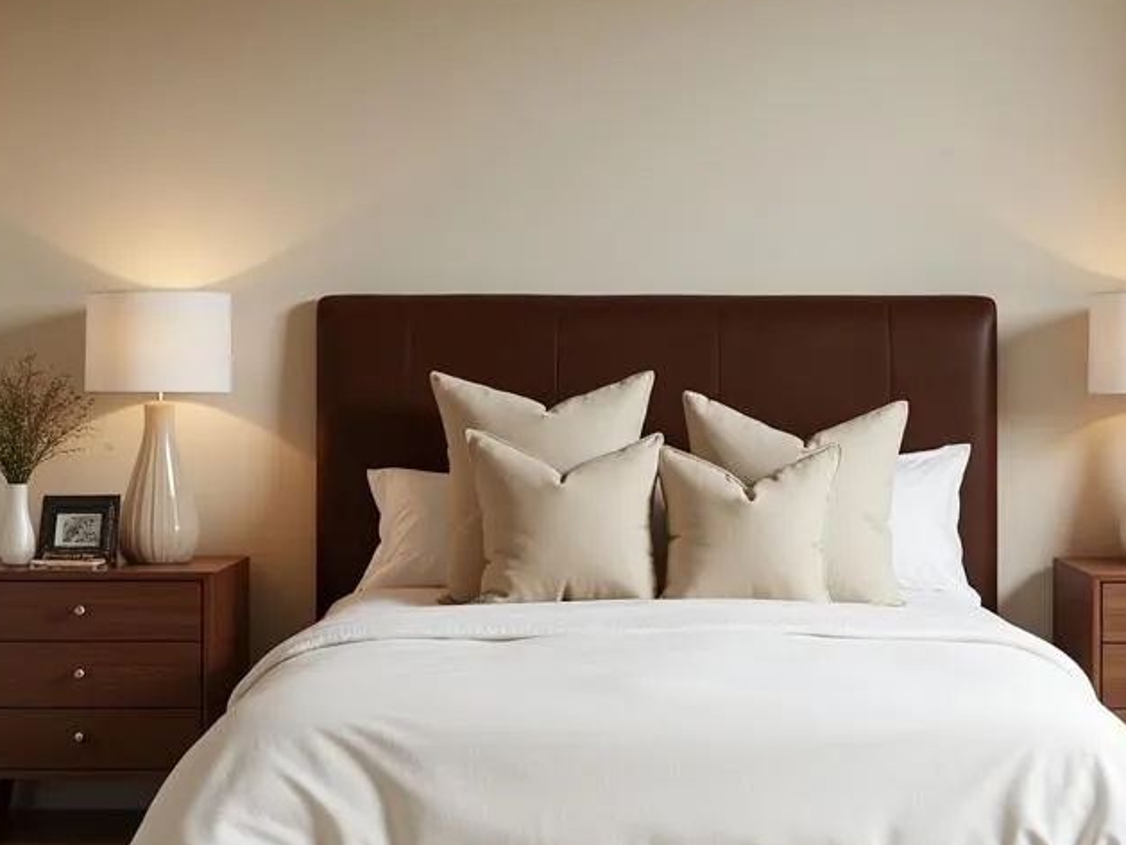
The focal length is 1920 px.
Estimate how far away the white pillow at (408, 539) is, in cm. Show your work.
Opposite edges: (400, 468), (400, 590)
Physical size ≈ 29.6 cm
Size in pixels = 590 - 468 = 122 px
Depth = focal length · physical size / size in pixels = 1920 · 29.6 / 122 = 465.8 cm
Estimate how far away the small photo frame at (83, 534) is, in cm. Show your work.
Opposite edges: (38, 529), (119, 529)
Physical size ≈ 20.5 cm
Size in pixels = 119 - 38 = 81 px
Depth = focal length · physical size / size in pixels = 1920 · 20.5 / 81 = 485.9 cm
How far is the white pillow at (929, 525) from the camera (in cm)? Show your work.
Opposite edges: (930, 449), (938, 600)
Physical size ≈ 37.4 cm
Size in pixels = √((938 - 930)² + (600 - 449)²) = 151 px
Depth = focal length · physical size / size in pixels = 1920 · 37.4 / 151 = 475.5 cm
